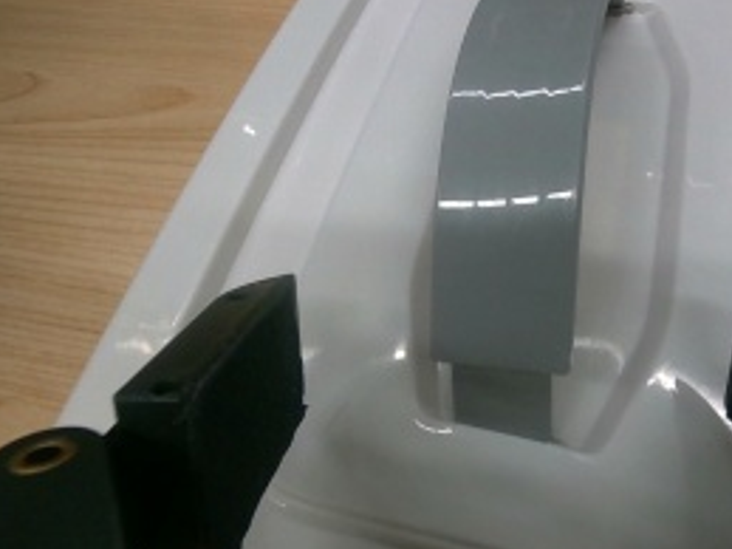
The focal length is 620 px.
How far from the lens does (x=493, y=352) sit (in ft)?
0.334

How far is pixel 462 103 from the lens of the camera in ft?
0.352

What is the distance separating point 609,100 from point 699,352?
0.244 feet

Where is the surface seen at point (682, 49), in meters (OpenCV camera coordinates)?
(0.089, -0.063, 0.163)

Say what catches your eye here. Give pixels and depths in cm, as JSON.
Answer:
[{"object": "grey handle", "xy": [521, 219], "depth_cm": 9.9}]

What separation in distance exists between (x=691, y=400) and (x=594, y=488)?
0.087ft

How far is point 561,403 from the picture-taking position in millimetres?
118

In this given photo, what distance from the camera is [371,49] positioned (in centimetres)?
18.5

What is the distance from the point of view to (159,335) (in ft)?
0.462

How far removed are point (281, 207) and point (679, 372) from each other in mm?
101

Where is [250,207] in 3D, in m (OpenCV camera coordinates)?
(-0.028, -0.016, 0.158)

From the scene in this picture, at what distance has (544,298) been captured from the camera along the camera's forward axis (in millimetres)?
98

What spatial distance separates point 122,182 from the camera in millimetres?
174

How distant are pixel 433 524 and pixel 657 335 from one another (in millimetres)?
60

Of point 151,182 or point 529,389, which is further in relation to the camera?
point 151,182

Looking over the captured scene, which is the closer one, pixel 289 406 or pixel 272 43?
pixel 289 406

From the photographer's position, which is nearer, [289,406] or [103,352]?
[289,406]

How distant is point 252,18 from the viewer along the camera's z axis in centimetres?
20.2
